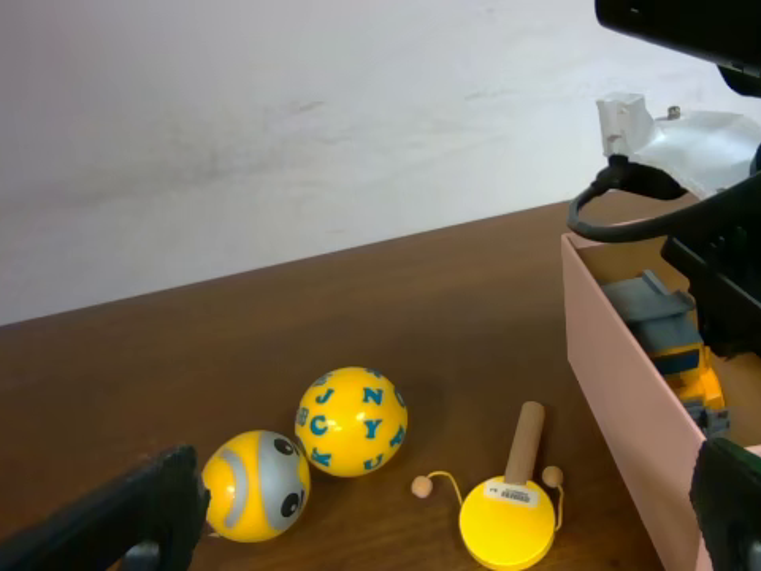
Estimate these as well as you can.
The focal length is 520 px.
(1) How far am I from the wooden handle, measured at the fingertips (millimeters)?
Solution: 228 mm
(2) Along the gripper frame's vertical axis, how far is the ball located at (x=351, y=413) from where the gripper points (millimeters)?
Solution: 114 mm down
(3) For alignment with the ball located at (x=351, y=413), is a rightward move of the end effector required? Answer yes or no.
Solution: no
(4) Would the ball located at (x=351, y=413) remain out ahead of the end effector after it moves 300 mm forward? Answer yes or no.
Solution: no
